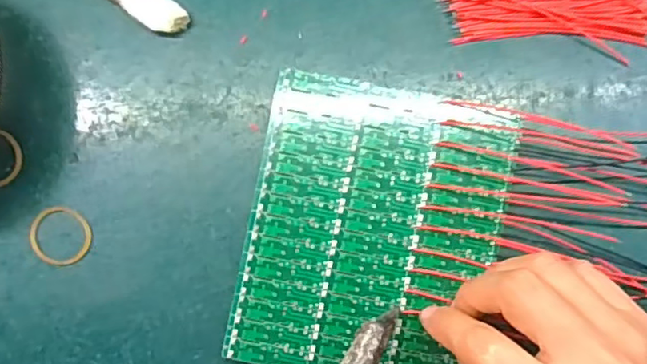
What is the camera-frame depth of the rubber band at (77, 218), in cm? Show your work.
Edge pixels: (28, 236), (93, 236)
Actual size across the line of sight ≈ 3.4 cm
Apparent size = 93 - 28 = 65 px
Focal length ≈ 580 px
Distance = focal length · actual size / apparent size = 580 · 3.4 / 65 = 30.3 cm
